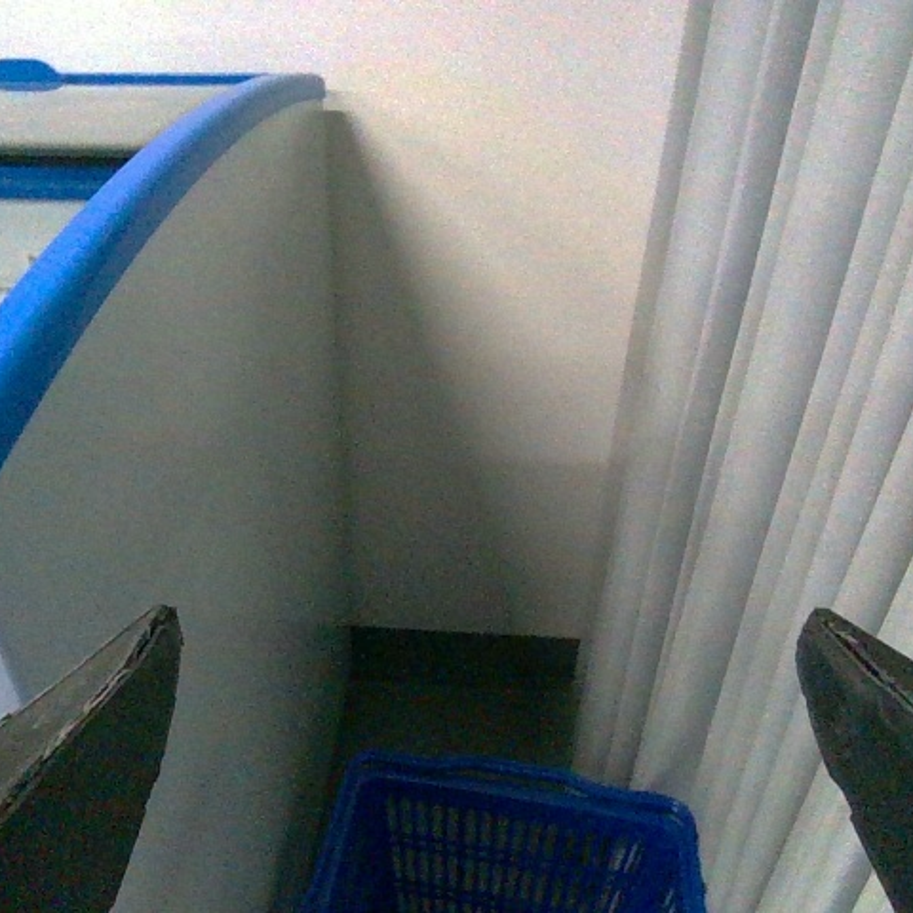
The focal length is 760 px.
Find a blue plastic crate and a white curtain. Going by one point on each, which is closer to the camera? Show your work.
Blue plastic crate: pixel (497, 837), depth ≈ 69.0 cm
White curtain: pixel (839, 381), depth ≈ 40.8 cm
Depths: 40.8 < 69.0
Closer: white curtain
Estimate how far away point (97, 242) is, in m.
0.313
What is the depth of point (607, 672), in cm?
75.4
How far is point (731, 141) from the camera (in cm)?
48.9
